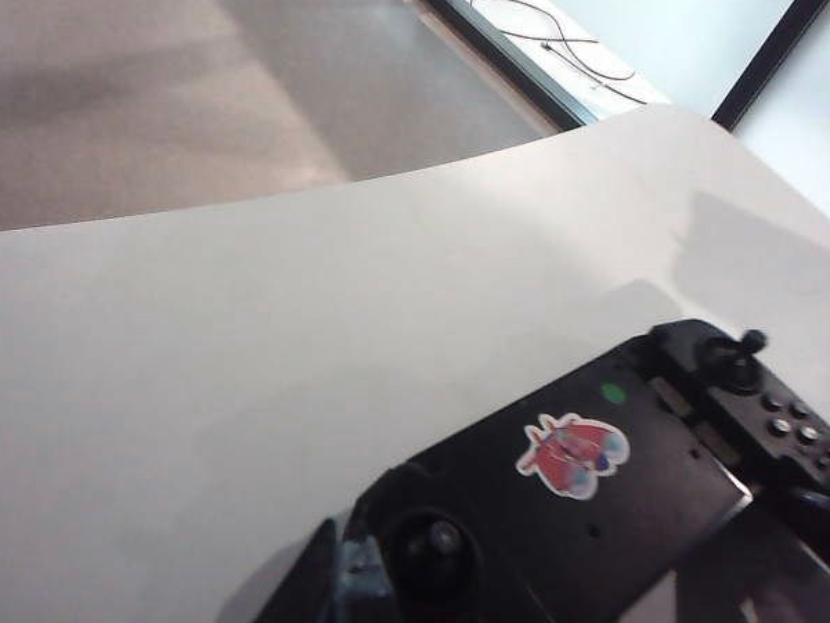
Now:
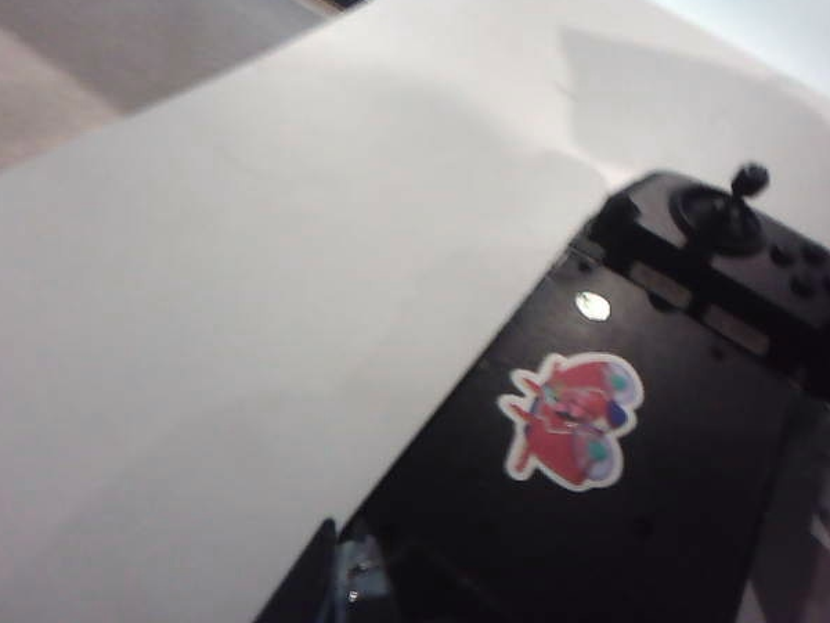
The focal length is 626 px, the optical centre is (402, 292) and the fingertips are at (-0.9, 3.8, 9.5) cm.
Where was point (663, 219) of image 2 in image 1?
[686, 351]
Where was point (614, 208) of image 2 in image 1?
[654, 334]
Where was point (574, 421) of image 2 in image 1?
[571, 456]
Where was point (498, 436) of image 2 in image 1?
[518, 446]
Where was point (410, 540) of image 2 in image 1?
[447, 470]
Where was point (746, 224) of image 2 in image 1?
[749, 373]
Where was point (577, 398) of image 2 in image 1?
[579, 444]
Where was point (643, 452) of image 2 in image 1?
[612, 490]
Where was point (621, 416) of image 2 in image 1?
[605, 465]
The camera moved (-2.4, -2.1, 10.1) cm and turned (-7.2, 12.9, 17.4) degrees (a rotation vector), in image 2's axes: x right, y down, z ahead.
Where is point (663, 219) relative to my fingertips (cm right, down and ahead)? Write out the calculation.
Same point in image 1: (686, 351)
Lens distortion: small
Corrected for the turn = (686, 351) rotated by (7.2, -12.9, -17.4) degrees = (525, 210)
Disparity in x = 525 − 663 = -138 px
Pixels from centre = 525 − 402 = 123 px
Depth = (focal length × move right − pixels from centre × move ahead) / disparity = (626 × (-2.4) − 123 × 10.1) / (-138) = (-1502.4 − 1242.3) / (-138) = -2744.7 / (-138) = 19.9 cm
Right of the camera = (x − centre x) × depth / focal length = (663 − 402) × 19.9 / 626 = 8.3 cm
Down from the camera = (y − centre y) × depth / focal length = (219 − 292) × 19.9 / 626 = -2.3 cm
Offset = (right, down, depth) − fingertips = (8.3, -2.3, 19.9) − (-0.9, 3.8, 9.5) = (9.2, -6.1, 10.4) cm
Between the fingers? no
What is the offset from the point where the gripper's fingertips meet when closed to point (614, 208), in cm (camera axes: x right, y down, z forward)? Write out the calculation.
Same point in image 1: (654, 334)
Lens distortion: small
Corrected for the turn = (654, 334) rotated by (7.2, -12.9, -17.4) degrees = (494, 203)
Disparity in x = 494 − 614 = -120 px
Pixels from centre = 494 − 402 = 92 px
Depth = (focal length × move right − pixels from centre × move ahead) / disparity = (626 × (-2.4) − 92 × 10.1) / (-120) = (-1502.4 − 929.2) / (-120) = -2431.6 / (-120) = 20.3 cm
Right of the camera = (x − centre x) × depth / focal length = (614 − 402) × 20.3 / 626 = 6.9 cm
Down from the camera = (y − centre y) × depth / focal length = (208 − 292) × 20.3 / 626 = -2.7 cm
Offset = (right, down, depth) − fingertips = (6.9, -2.7, 20.3) − (-0.9, 3.8, 9.5) = (7.8, -6.5, 10.8) cm
Between the fingers? no
